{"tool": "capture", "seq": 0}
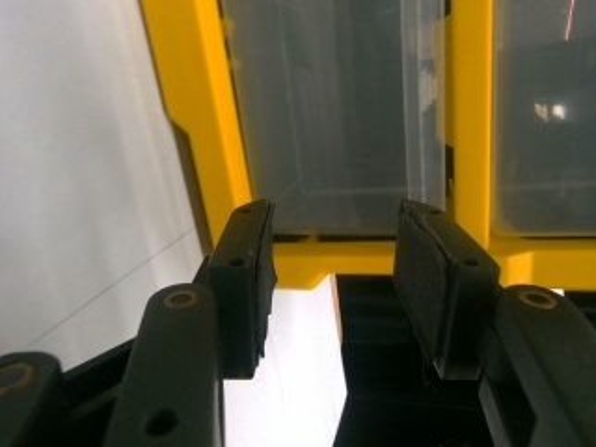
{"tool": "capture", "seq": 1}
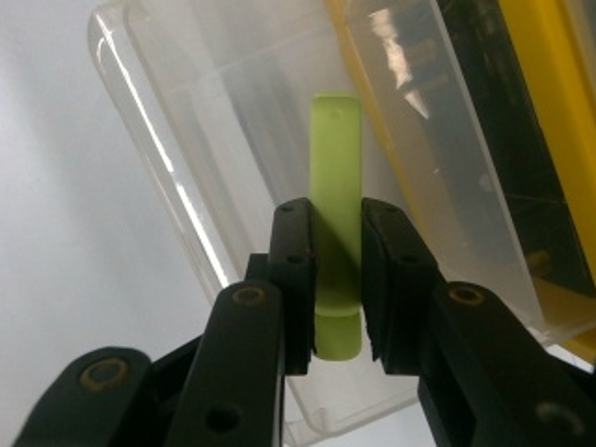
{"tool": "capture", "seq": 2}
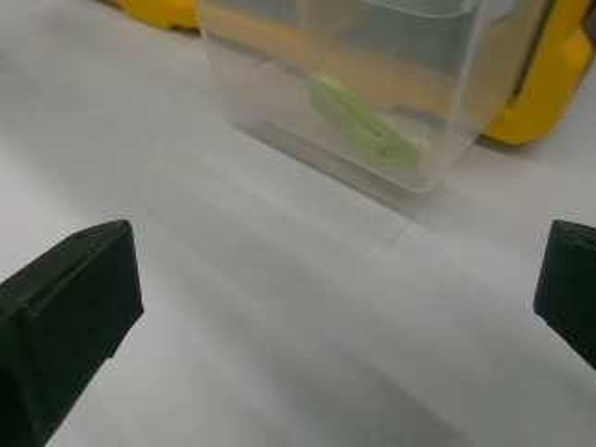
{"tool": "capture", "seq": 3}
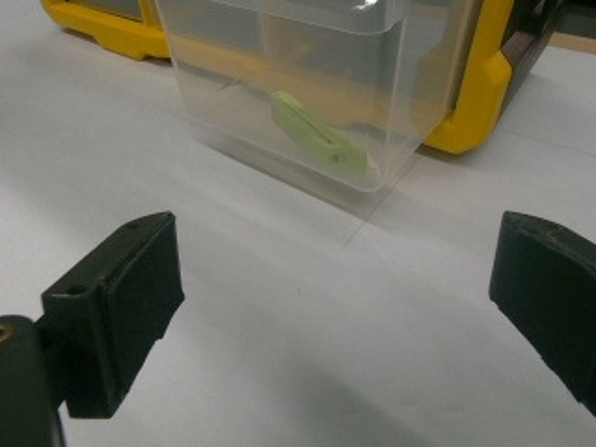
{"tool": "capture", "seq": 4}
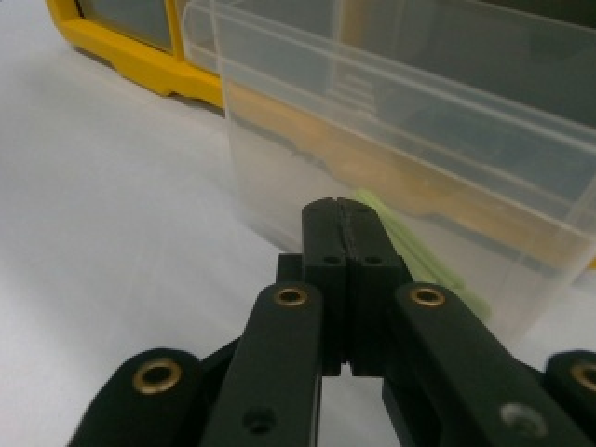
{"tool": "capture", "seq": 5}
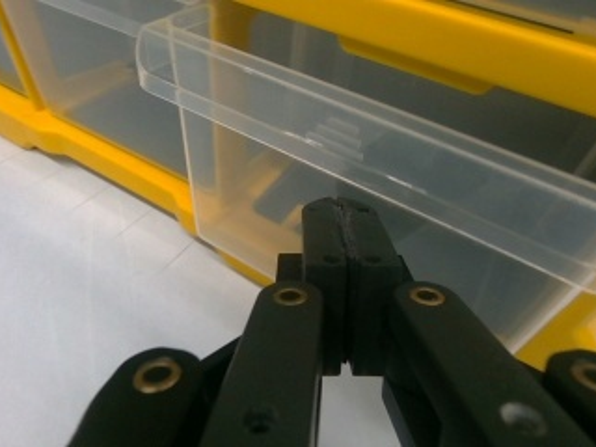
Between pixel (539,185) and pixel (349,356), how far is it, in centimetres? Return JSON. {"estimate_cm": 5.4}
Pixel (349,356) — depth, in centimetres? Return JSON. {"estimate_cm": 8.6}
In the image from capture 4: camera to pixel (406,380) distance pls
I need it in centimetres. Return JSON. {"estimate_cm": 7.1}
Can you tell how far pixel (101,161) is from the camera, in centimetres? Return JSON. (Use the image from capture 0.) {"estimate_cm": 13.1}
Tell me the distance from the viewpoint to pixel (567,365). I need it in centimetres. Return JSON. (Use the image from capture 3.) {"estimate_cm": 7.5}
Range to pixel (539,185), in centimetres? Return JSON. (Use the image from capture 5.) {"estimate_cm": 8.4}
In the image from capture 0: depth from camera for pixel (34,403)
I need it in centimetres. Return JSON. {"estimate_cm": 5.1}
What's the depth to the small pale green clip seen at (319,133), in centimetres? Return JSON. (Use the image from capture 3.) {"estimate_cm": 15.8}
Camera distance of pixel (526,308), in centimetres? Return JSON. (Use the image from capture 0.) {"estimate_cm": 6.6}
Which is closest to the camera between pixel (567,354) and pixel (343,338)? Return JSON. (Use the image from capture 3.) {"estimate": "pixel (567,354)"}
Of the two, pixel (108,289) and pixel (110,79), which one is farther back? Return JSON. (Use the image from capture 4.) {"estimate": "pixel (110,79)"}
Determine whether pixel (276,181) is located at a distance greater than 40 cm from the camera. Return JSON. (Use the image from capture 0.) {"estimate": false}
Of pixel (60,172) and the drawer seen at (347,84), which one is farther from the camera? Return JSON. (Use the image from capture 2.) {"estimate": "pixel (60,172)"}
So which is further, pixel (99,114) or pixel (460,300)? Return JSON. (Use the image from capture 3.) {"estimate": "pixel (99,114)"}
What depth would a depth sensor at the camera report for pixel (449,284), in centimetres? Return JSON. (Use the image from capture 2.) {"estimate_cm": 14.8}
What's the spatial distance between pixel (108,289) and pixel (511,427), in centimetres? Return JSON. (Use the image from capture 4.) {"estimate_cm": 15.8}
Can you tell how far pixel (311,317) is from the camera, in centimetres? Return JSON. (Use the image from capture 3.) {"estimate_cm": 15.1}
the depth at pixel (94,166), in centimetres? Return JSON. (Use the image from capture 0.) {"estimate_cm": 12.9}
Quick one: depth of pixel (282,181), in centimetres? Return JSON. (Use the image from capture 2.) {"estimate_cm": 18.9}
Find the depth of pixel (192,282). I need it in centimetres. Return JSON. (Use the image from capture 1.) {"estimate_cm": 20.2}
